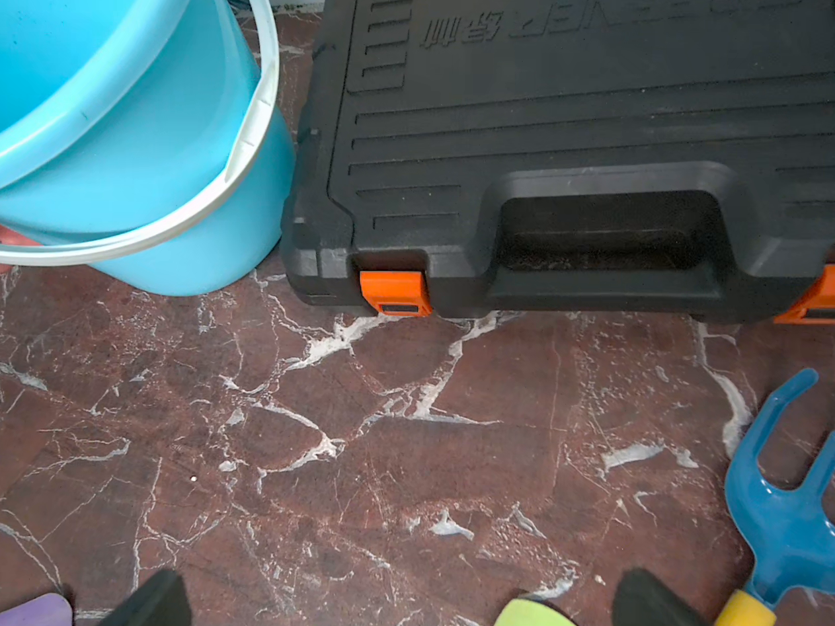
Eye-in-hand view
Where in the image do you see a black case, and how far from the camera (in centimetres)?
655,120, 23 cm
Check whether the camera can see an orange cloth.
No.
